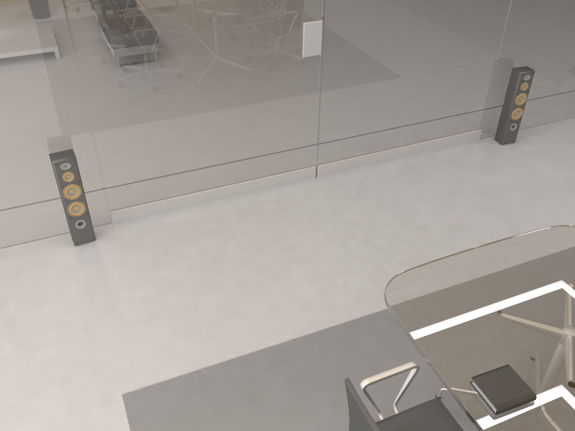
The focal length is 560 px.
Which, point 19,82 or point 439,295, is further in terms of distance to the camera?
point 19,82

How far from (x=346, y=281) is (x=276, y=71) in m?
1.59

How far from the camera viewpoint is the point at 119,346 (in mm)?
3291

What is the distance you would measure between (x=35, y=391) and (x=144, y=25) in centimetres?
226

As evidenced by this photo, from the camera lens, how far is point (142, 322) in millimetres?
3446

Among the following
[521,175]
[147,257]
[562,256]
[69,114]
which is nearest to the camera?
[562,256]

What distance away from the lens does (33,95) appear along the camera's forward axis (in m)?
3.52

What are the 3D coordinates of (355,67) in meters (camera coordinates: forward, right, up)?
(4.37, 0.52, 1.14)

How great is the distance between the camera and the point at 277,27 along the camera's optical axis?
154 inches

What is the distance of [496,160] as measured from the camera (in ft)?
16.6

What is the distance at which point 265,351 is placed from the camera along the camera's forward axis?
3.27m

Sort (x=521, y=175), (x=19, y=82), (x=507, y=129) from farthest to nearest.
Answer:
1. (x=507, y=129)
2. (x=521, y=175)
3. (x=19, y=82)

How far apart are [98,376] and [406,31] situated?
10.8 ft

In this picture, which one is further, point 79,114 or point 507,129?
point 507,129

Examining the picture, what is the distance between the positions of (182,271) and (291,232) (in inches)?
34.1

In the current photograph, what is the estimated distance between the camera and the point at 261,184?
461 centimetres

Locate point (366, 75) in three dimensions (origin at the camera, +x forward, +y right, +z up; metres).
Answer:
(4.45, 0.62, 1.10)

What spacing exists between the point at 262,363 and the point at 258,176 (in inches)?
70.4

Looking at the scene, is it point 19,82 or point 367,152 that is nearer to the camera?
point 19,82

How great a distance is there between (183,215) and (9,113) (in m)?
1.41

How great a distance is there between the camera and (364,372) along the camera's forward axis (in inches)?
124

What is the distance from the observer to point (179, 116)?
13.1 ft

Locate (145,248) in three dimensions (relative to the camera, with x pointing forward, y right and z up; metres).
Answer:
(4.02, -1.02, -0.24)
